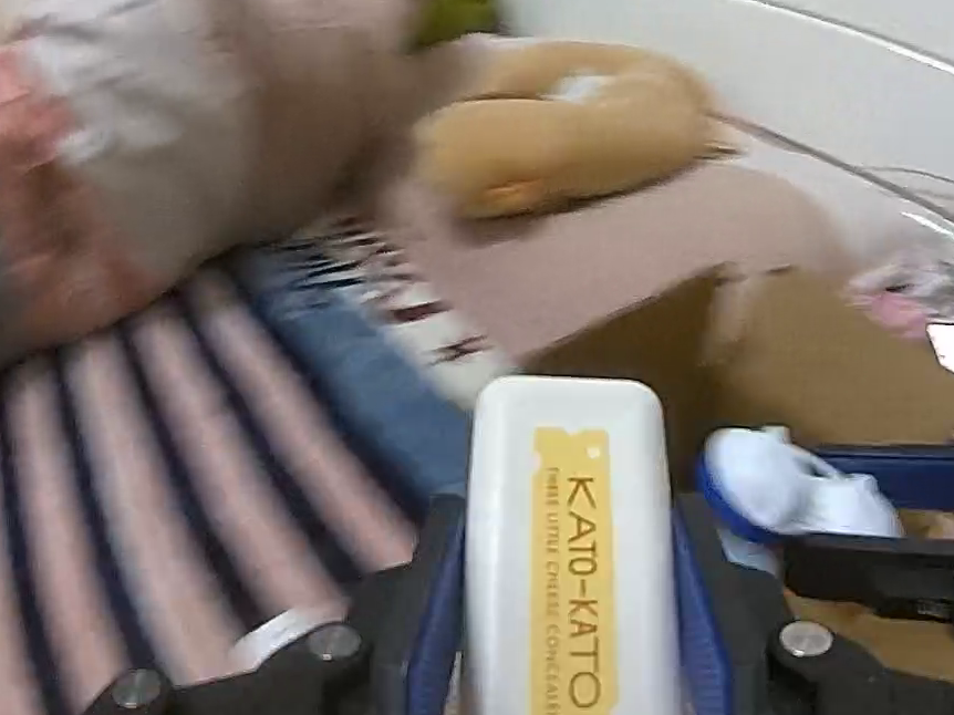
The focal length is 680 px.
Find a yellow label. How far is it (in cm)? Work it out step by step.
Position in the image: (572, 604)
Endpoints: (531, 599), (613, 599)
Apparent size = 613 - 531 = 82 px
Real size ≈ 1.3 cm
Distance = focal length * real size / apparent size = 680 * 1.3 / 82 = 10.8 cm
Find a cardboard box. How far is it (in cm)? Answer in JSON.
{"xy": [792, 340], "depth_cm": 35.2}
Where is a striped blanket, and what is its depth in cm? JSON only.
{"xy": [52, 506], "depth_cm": 37.0}
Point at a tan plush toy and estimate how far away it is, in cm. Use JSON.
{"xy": [572, 130], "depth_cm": 58.2}
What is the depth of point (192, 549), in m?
0.367
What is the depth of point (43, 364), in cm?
48.5
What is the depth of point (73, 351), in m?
0.508
